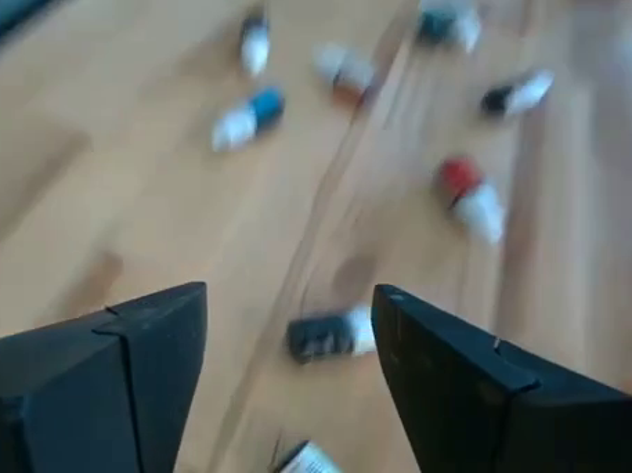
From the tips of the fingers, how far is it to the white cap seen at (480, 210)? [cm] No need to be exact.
Distance is 15 cm.
